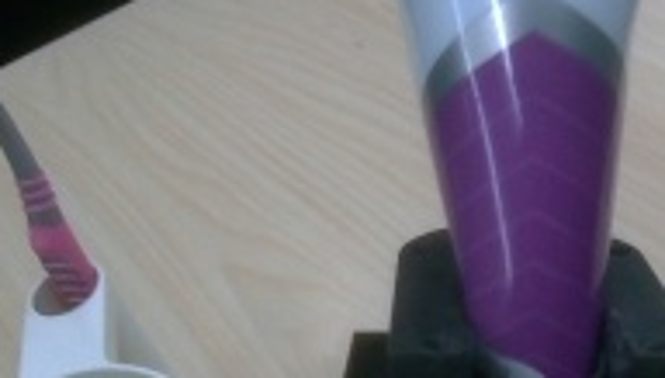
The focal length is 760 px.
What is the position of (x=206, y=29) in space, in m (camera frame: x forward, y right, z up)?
(0.526, -0.081, 0.105)

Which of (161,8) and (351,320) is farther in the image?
(161,8)

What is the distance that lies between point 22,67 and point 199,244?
24.4 cm

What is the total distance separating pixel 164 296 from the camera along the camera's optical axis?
14.06 inches

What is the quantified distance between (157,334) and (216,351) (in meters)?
0.03

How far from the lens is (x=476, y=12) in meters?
0.07

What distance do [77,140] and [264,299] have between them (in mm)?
188

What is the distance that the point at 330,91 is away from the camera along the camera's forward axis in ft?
1.45

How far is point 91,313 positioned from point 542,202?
172mm

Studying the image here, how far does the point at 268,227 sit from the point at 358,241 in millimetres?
48

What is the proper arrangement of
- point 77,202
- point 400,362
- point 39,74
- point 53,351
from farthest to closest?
point 39,74, point 77,202, point 53,351, point 400,362

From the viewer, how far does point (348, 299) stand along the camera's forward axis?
12.88 inches

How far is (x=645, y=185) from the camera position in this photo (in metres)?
0.33

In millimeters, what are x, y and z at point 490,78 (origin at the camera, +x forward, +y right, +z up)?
(76, 16, 11)

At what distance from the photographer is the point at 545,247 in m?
0.08

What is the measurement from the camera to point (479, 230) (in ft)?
0.26

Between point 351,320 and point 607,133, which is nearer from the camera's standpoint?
point 607,133

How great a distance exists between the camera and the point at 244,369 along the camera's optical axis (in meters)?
0.32

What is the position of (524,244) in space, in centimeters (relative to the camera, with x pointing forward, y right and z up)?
(7.6, 2.0, -0.6)

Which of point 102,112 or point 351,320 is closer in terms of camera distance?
point 351,320

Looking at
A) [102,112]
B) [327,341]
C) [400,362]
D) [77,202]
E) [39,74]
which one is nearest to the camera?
[400,362]

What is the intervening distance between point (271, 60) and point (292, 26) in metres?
0.04

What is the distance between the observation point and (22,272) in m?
0.39
